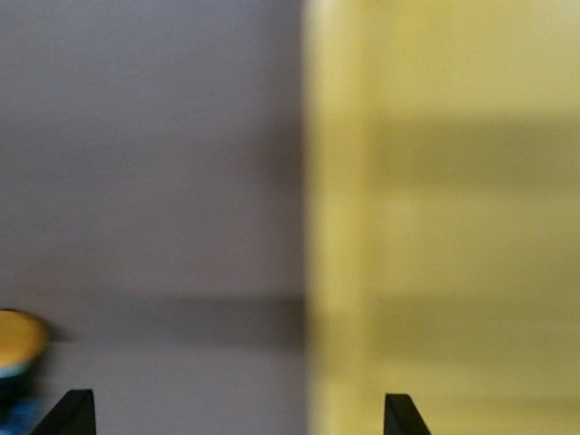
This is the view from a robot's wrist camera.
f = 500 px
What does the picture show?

A blurry close view of a grey surface beside a large yellow object, with a small orange-topped item at the left edge and dark gripper tips at the bottom.

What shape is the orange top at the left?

It looks rounded.

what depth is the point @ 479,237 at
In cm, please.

22.5

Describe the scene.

A plain grey surface fills the left side, and a large yellow object with a straight edge fills the right. At the lower left, a dark object with a rounded orange-yellow top and some blue is partly in view. Two dark gripper tips show at the bottom, and the image is blurry.

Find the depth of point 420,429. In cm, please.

12.5

